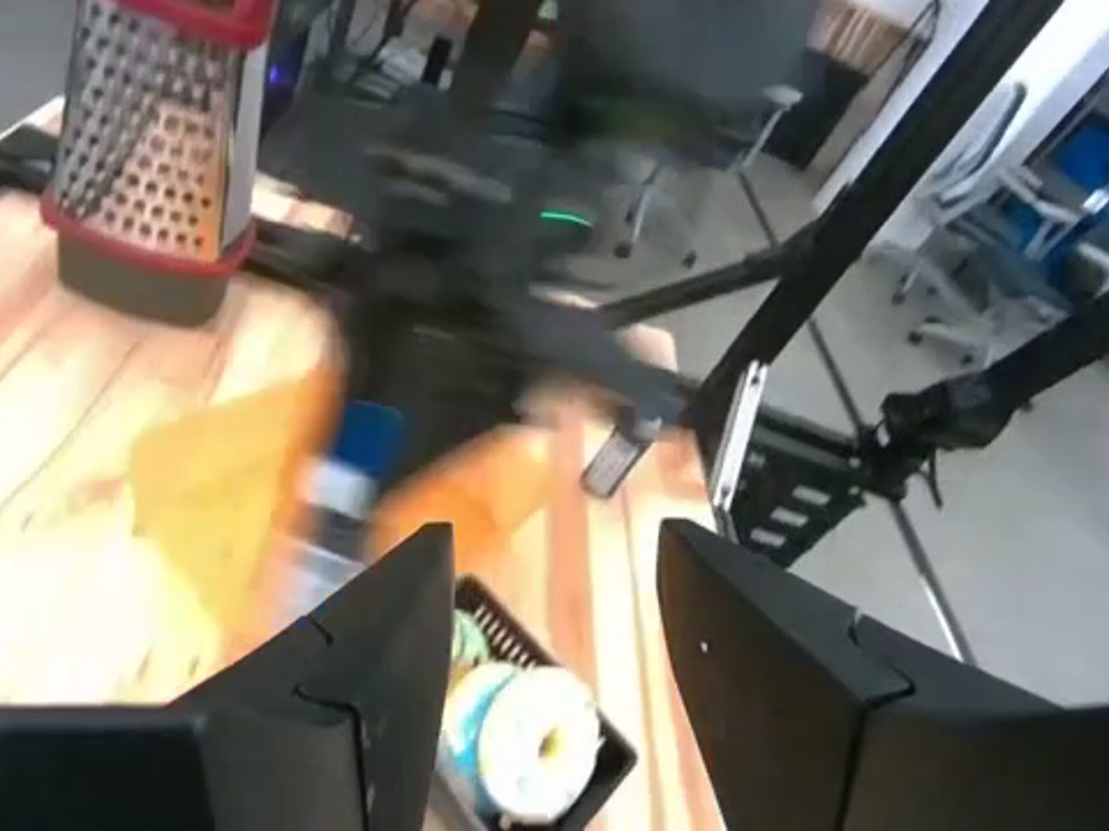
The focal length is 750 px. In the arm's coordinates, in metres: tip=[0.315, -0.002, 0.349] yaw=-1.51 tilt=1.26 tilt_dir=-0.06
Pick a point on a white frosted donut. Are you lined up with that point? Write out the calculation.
White frosted donut: pixel (541, 725)
Spot straight below the gripper: below the image
Error right in the image ≈ 0.124 m
Error up in the image ≈ 0.143 m
Image right, in the arm's axes = (cos(yaw), sin(yaw)) = (cos(-1.51), sin(-1.51)) = (0.061, -0.998)
Image up, in the arm's axes = (-sin(yaw), cos(yaw)) = (0.998, 0.061)
Move = error right × image right + error up × image up = 0.124 × (0.061, -0.998) + 0.143 × (0.998, 0.061) = (0.150, -0.115) m
Target = tip + move = (0.315, -0.002) + (0.150, -0.115) = (0.465, -0.117) m
Length of the move = √(0.150² + (-0.115)²) = 0.189 m
Lined up (within 0.02 m)? 0.189 ≥ 0.02, so no
